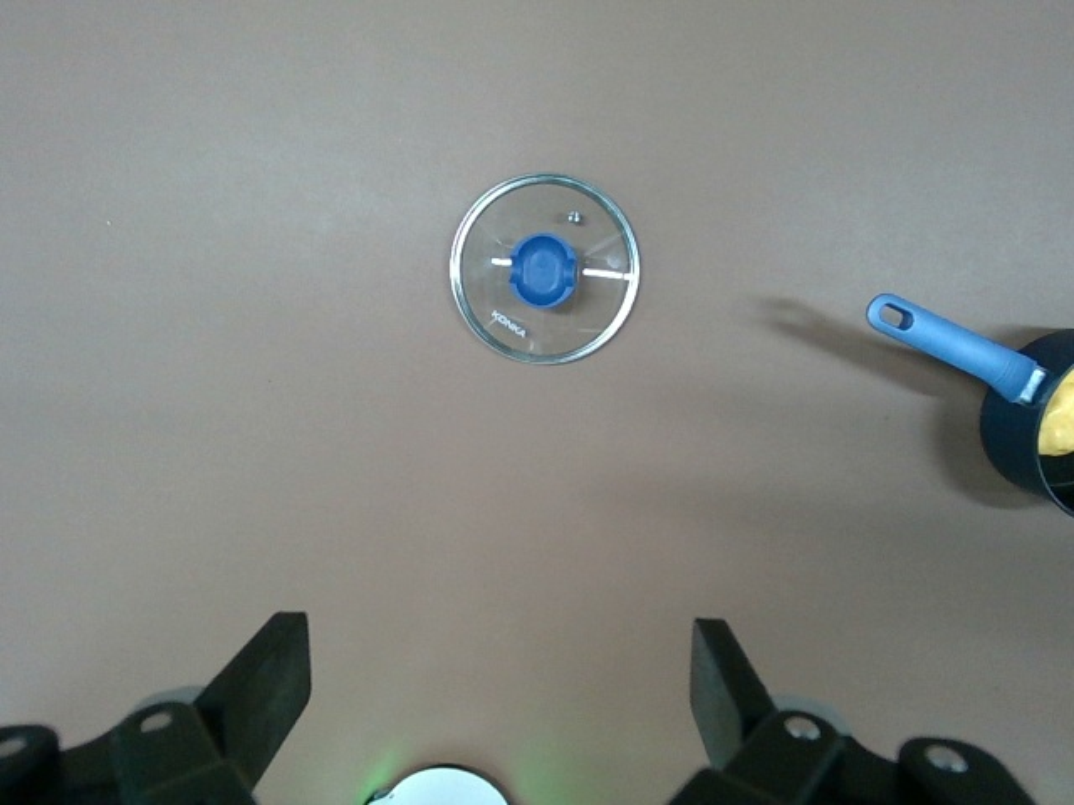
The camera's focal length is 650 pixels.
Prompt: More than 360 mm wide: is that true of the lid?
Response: nope

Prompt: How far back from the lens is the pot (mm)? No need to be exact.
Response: The depth is 562 mm.

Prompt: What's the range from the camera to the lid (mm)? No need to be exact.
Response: Estimated at 545 mm.

